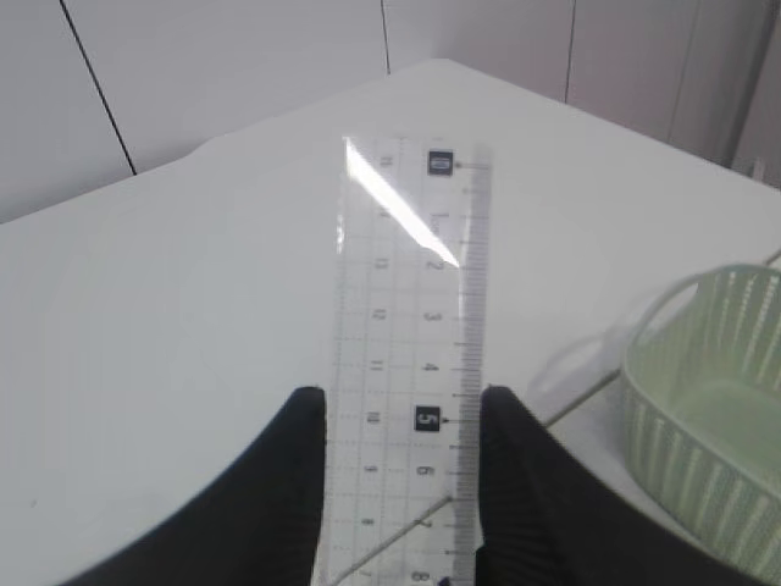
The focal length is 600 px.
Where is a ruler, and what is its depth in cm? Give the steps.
Position in the image: (399, 519)
Opposite edges: (335, 360), (480, 369)
Size in the image = √((480 - 335)² + (369 - 360)²) = 145 px
Actual size ≈ 2.9 cm
Distance = focal length · actual size / size in the image = 600 · 2.9 / 145 = 12.0 cm
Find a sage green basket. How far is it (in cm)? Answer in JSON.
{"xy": [701, 371], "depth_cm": 42.8}
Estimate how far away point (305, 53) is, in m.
0.83
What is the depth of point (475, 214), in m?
0.12
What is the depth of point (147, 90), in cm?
73.4
